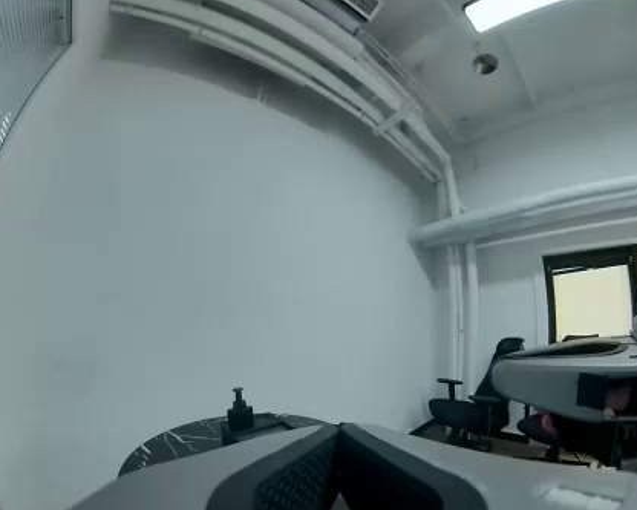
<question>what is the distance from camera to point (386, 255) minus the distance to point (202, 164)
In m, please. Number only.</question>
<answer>0.74</answer>
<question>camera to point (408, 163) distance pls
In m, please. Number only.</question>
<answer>2.53</answer>
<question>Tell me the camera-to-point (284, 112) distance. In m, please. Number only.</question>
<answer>1.61</answer>
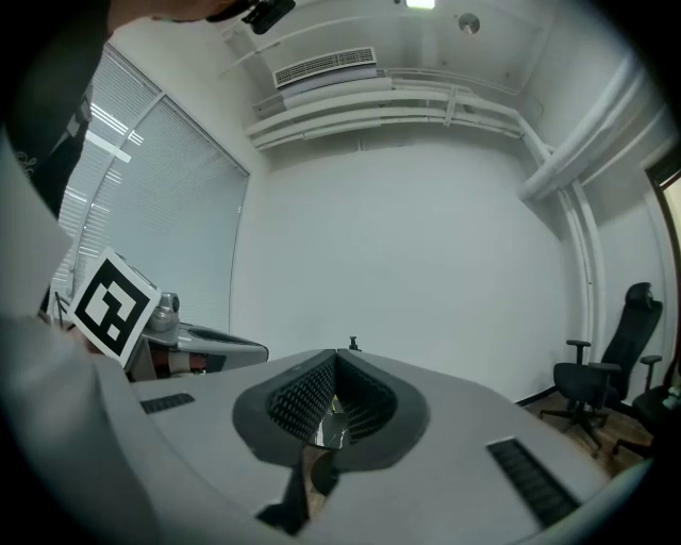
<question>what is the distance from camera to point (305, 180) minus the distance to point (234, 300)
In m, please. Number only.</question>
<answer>0.35</answer>
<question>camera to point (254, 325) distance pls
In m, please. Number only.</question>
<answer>1.30</answer>
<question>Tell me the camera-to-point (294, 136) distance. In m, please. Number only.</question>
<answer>1.33</answer>
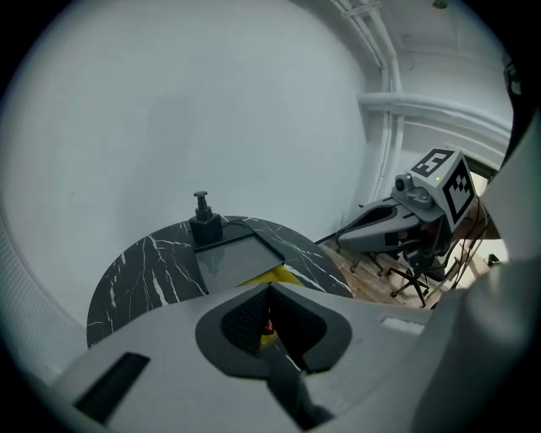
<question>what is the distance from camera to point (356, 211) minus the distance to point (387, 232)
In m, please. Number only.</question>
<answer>1.73</answer>
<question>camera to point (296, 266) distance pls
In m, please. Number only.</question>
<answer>0.39</answer>
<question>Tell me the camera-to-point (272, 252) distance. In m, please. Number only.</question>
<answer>0.36</answer>
